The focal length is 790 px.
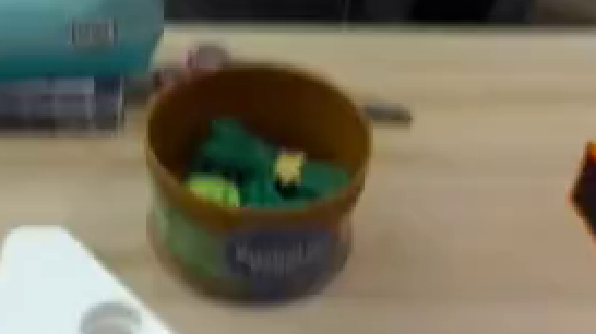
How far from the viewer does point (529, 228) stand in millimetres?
574

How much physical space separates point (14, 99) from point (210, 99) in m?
0.165

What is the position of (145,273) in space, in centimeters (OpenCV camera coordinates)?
(-9.8, 6.8, 50.5)

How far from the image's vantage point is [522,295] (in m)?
0.529

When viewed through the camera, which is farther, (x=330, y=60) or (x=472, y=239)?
(x=330, y=60)

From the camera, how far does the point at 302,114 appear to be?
53.4 centimetres

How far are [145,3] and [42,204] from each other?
168 mm

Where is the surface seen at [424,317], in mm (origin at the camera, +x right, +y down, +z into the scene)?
(76, 92, 508)

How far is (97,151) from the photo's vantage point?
23.00 inches

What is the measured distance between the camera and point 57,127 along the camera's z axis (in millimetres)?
595

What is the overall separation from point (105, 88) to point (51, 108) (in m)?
0.044

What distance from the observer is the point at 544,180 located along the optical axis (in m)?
0.612

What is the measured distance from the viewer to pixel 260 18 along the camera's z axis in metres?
2.246

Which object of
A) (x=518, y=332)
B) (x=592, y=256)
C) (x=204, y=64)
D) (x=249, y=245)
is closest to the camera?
(x=249, y=245)

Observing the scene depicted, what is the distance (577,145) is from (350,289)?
0.799 ft

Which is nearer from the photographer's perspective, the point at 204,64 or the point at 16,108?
the point at 16,108

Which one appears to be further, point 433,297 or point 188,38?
point 188,38

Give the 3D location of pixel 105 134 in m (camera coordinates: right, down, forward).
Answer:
(-0.148, -0.025, 0.600)

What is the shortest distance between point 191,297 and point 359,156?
5.37 inches

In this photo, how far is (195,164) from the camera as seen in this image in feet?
1.749

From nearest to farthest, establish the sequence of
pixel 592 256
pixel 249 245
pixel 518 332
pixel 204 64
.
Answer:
pixel 249 245 < pixel 518 332 < pixel 592 256 < pixel 204 64

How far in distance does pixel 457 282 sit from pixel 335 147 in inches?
4.59

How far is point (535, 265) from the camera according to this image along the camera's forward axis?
0.551 meters
